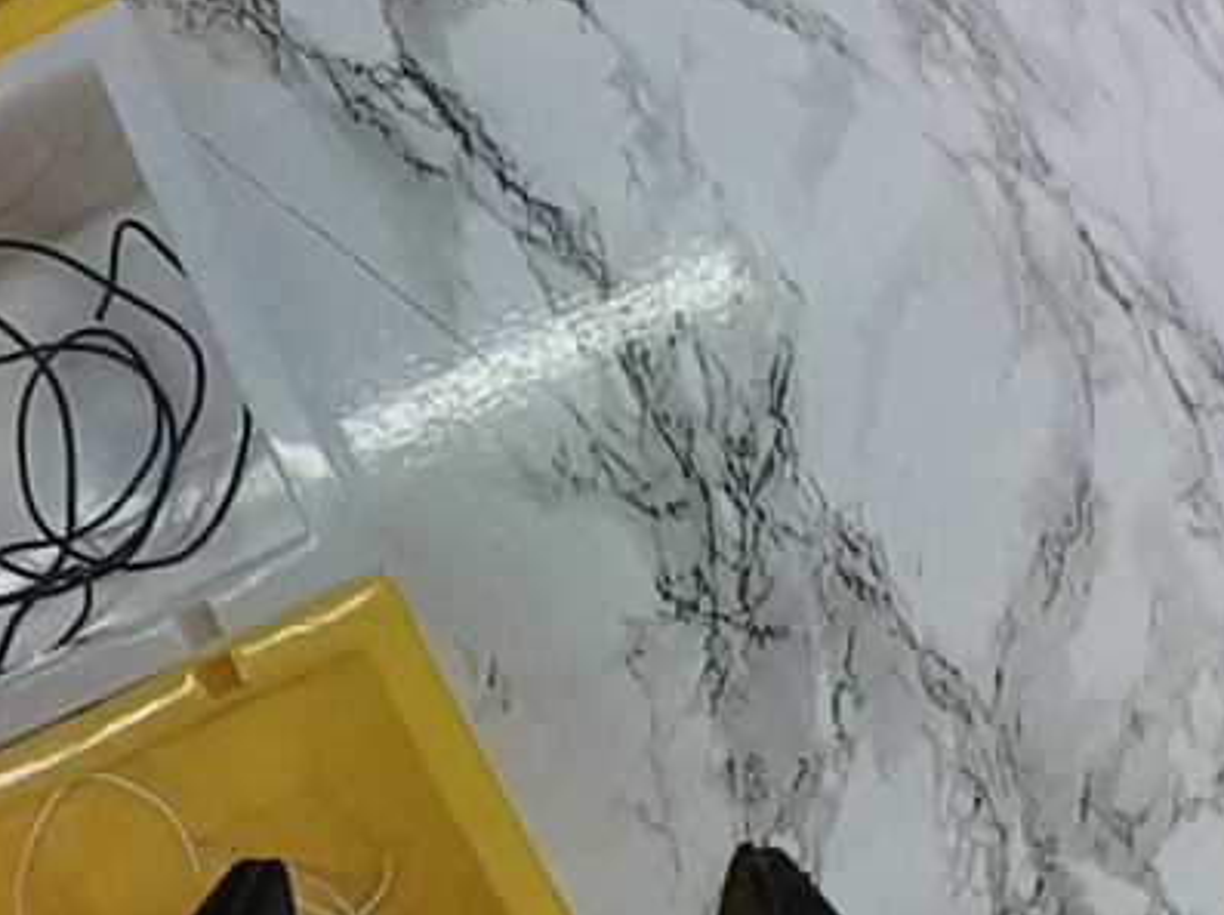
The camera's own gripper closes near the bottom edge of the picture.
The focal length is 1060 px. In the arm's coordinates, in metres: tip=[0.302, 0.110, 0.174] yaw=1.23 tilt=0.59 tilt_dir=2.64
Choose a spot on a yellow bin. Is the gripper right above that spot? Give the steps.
Yellow bin: pixel (312, 747)
Spot straight below the gripper: (455, 730)
Gap right in the picture ~ -0.030 m
Gap up in the picture ~ -0.019 m
Picture right, in the arm's axes = (cos(yaw), sin(yaw)) = (cos(1.23), sin(1.23)) = (0.334, 0.942)
Picture up, in the arm's axes = (-sin(yaw), cos(yaw)) = (-0.942, 0.334)
Move = gap right * picture right + gap up * picture up = -0.030 * (0.334, 0.942) + (-0.019) * (-0.942, 0.334) = (0.008, -0.035) m
New position = tip + move = (0.302, 0.110) + (0.008, -0.035) = (0.310, 0.075) m
Distance to move = sqrt(0.008**2 + (-0.035)**2) = 0.036 m
Lined up (within 0.02 m)? 0.036 >= 0.02, so no
